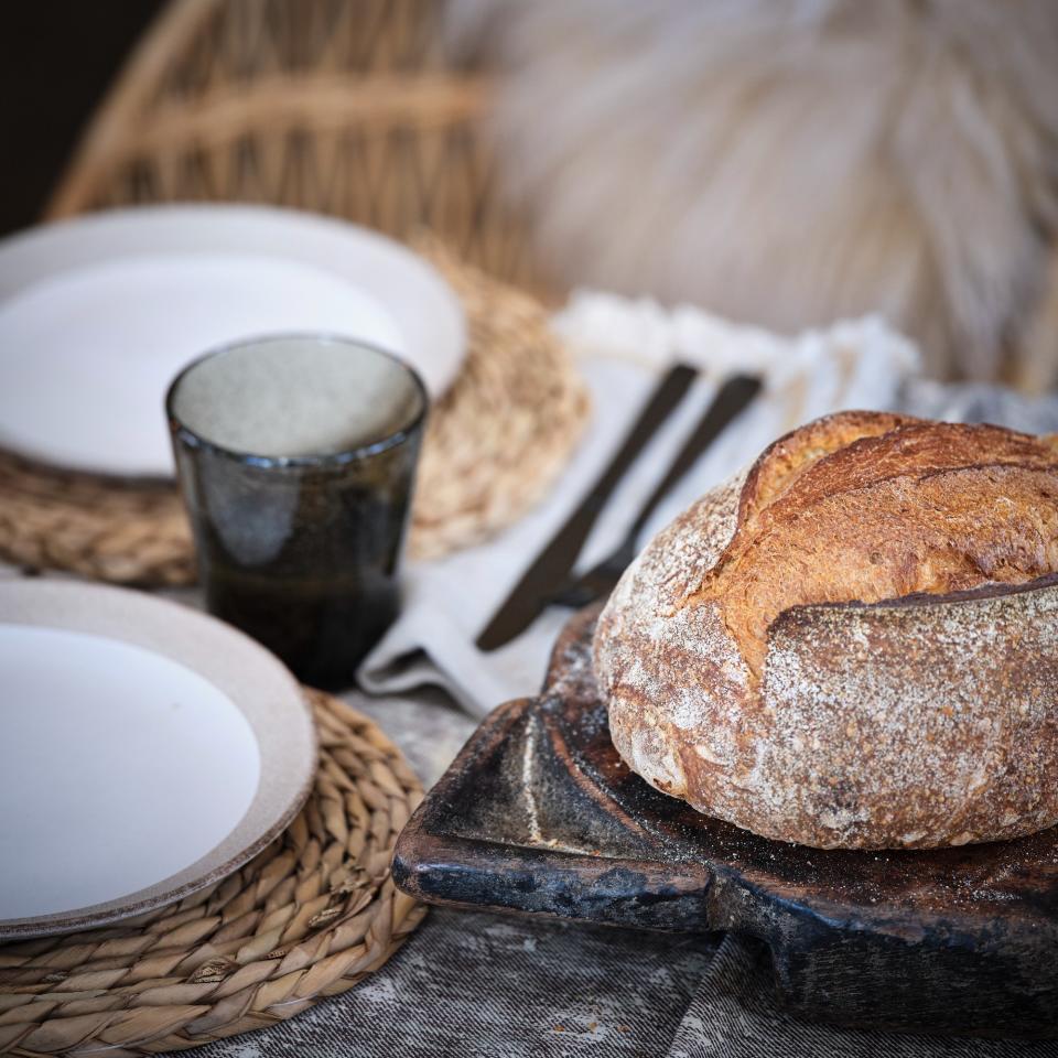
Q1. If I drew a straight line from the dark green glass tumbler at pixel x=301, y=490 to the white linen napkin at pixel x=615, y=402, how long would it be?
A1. 23.0 centimeters

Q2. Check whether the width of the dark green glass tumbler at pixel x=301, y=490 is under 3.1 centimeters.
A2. No

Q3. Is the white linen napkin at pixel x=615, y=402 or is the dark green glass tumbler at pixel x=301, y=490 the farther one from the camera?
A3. The white linen napkin

